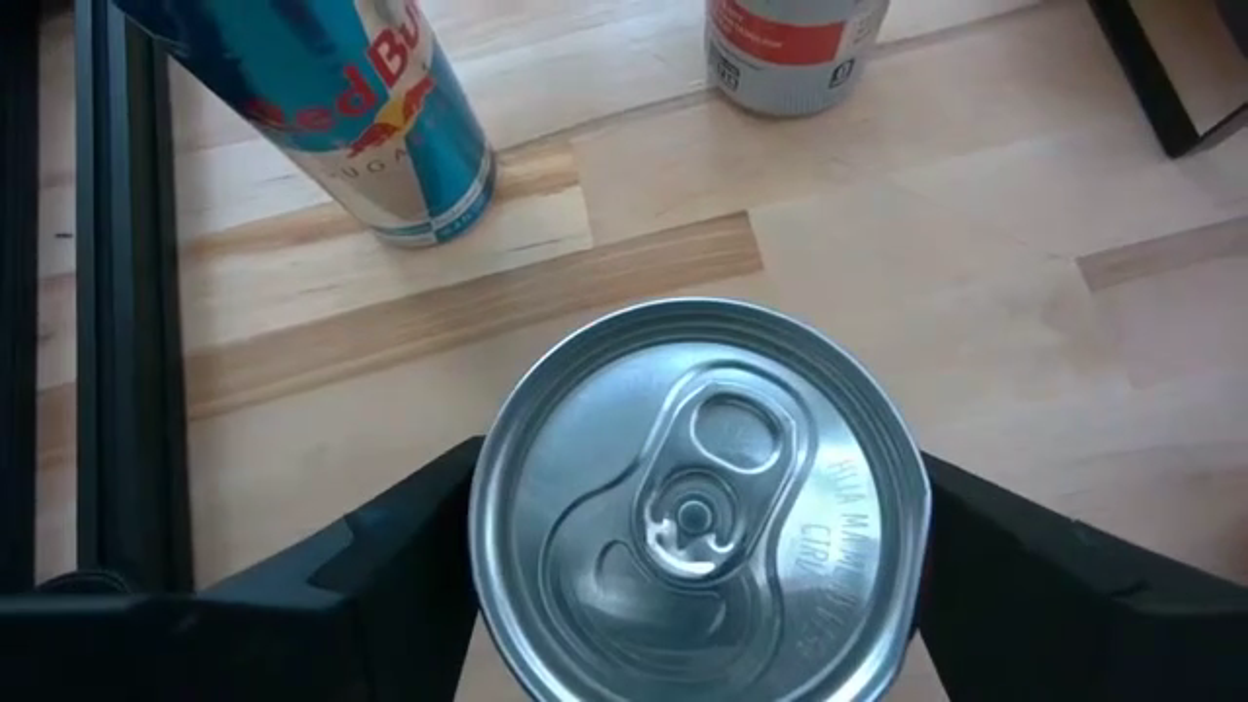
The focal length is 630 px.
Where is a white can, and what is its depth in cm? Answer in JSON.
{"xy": [790, 49], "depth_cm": 18.4}
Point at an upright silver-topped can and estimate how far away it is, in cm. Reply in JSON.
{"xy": [701, 515], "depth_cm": 7.7}
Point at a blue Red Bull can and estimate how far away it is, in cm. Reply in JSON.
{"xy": [381, 117], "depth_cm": 15.4}
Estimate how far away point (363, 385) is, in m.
0.211
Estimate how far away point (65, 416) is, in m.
0.219
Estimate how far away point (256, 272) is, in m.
0.224
